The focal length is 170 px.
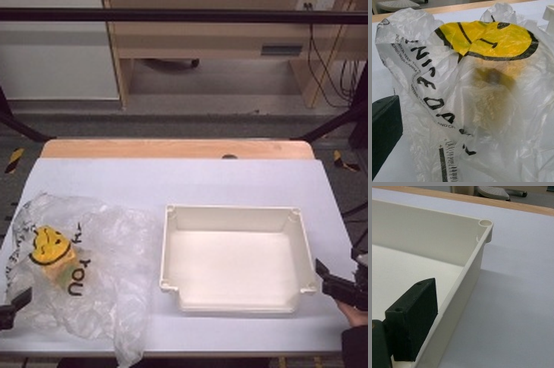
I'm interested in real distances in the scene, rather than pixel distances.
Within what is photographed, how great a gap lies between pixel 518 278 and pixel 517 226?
15.5cm

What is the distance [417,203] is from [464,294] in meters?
0.342

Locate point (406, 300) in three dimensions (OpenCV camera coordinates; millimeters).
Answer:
(-24, 10, 74)

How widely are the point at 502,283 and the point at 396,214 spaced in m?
0.187

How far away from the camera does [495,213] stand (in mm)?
385

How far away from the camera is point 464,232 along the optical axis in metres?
0.228

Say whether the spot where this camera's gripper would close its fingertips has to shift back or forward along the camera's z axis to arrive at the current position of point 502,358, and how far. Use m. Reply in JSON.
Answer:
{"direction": "forward", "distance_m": 0.054}

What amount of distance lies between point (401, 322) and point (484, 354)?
12.9 centimetres

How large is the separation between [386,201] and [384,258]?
0.088 m

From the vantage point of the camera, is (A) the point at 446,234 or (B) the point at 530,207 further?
(B) the point at 530,207

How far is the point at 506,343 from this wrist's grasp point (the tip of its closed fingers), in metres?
0.095

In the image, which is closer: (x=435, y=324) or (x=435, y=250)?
(x=435, y=324)

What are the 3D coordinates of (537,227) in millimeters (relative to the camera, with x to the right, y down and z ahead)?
(160, -108, 339)

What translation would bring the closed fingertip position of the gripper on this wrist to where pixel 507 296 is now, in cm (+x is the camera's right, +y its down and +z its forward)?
(3.8, 2.0, 10.7)

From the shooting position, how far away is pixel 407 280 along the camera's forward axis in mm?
247

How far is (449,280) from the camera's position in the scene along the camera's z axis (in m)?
0.242

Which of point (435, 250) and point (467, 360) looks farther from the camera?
point (435, 250)

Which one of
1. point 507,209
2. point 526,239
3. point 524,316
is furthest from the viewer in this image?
point 507,209

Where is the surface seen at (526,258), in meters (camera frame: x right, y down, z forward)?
(0.109, -0.032, 0.269)

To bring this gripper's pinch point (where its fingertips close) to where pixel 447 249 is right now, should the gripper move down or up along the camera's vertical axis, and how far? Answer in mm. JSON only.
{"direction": "up", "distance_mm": 48}

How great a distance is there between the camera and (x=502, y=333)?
18.2 cm

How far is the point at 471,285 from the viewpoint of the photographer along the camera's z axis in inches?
8.24

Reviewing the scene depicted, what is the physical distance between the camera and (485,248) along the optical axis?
29.3 cm

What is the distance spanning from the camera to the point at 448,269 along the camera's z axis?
259 mm

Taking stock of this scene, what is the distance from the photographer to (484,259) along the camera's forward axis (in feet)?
0.895

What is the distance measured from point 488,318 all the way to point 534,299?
0.228ft

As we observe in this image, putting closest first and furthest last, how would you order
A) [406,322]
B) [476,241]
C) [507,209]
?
[406,322]
[476,241]
[507,209]
